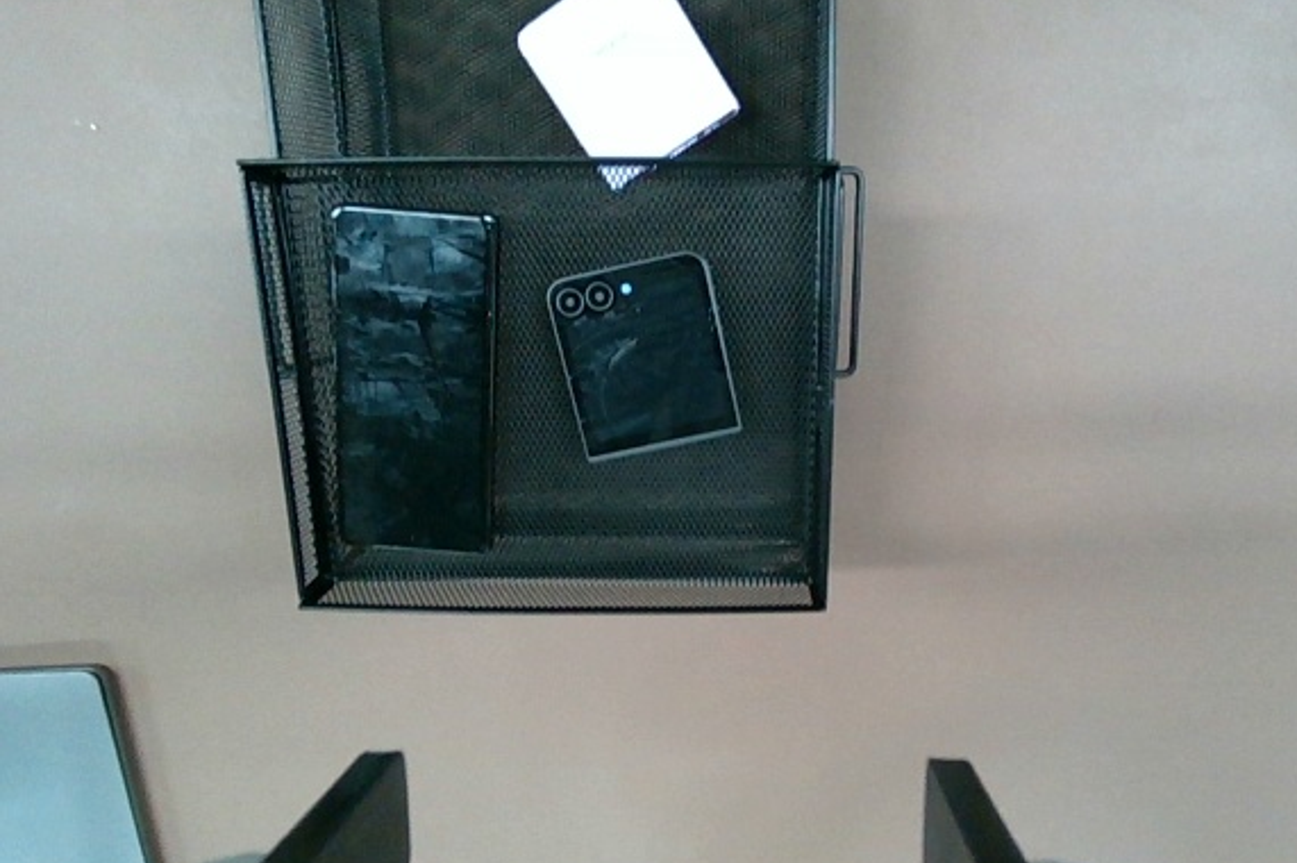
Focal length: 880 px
> Suppose someone pokes the slab phone at (x=412, y=380) so it slides left in the picture; does it go away from the centre or toward the centre of the frame?
[A] away from the centre
[B] toward the centre
[A]
> With the camera held level facing north, which way from centre lies the slab phone at (x=412, y=380), west or east?
[A] east
[B] west
[B]
